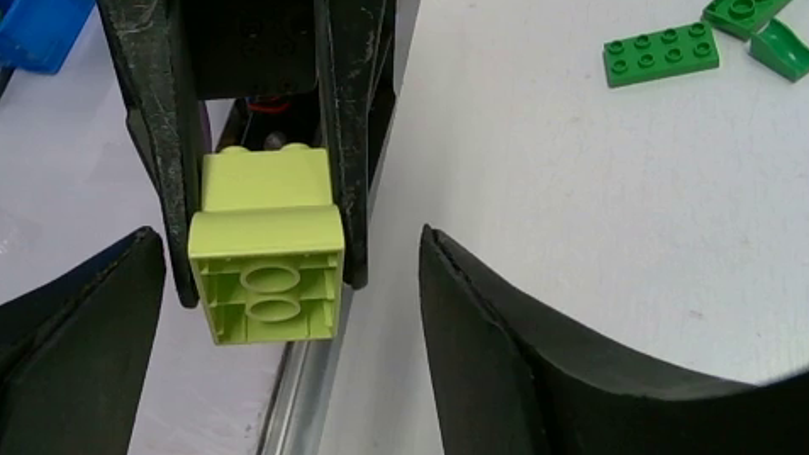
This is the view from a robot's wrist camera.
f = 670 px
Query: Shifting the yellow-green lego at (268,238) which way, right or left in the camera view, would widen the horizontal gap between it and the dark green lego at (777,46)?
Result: left
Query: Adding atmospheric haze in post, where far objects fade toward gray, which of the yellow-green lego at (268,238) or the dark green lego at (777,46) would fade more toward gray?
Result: the dark green lego
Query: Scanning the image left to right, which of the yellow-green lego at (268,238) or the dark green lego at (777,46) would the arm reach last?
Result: the dark green lego
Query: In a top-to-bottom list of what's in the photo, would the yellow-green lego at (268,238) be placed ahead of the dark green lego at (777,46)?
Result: no
